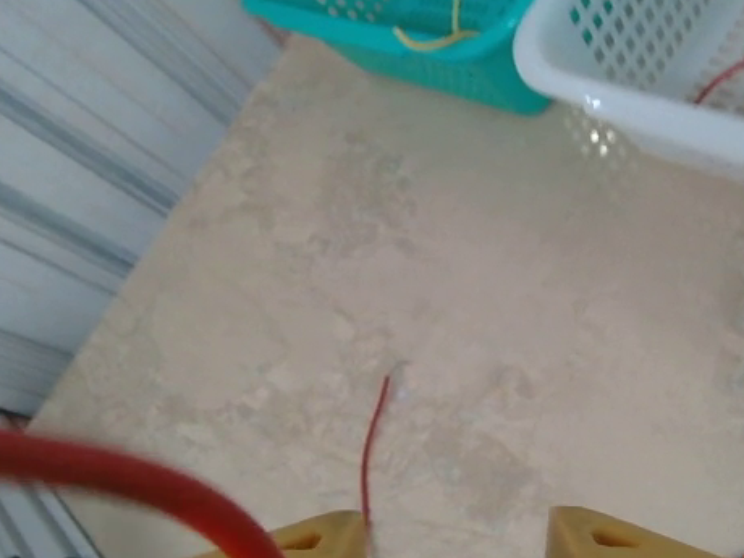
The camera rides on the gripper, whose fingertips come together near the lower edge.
<question>What translation of the gripper, in its own frame, lands the fingertips on the white basket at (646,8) (centimeters)? Digits only. Positive means right and down and forward.</question>
<answer>10.3, -6.3, 32.5</answer>
